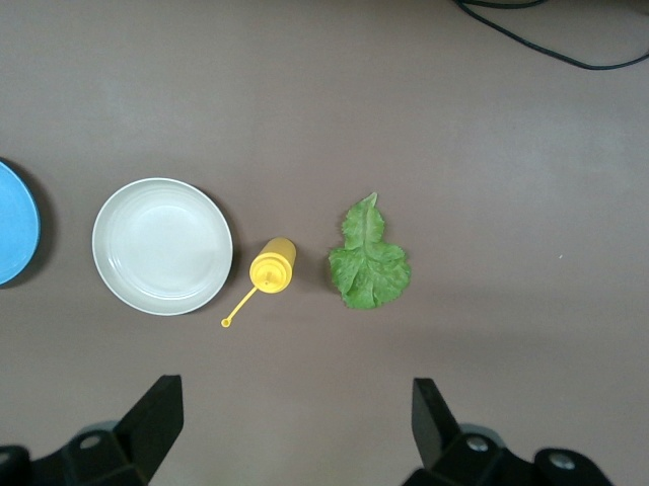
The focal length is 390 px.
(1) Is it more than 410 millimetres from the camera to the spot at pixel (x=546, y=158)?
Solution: yes
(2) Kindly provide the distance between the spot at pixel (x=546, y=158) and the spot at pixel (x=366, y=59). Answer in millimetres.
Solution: about 297 millimetres
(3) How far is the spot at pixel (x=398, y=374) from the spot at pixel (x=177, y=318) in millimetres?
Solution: about 352 millimetres
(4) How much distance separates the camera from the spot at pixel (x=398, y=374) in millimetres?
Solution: about 617 millimetres
